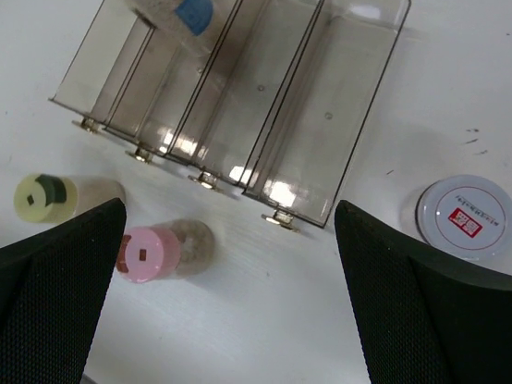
In this image, the jar at column 170, row 250 sits on the gripper's left.
The approach-axis offset between the TCP and the jar at column 170, row 250 is 5.6 cm.
With respect to the gripper tips, the lateral displacement of the white grey-lidded bottle at column 180, row 8 is 5.0 cm to the left.
For the fingertips to be even with the white grey-lidded bottle at column 180, row 8, the arm must advance 22.3 cm.
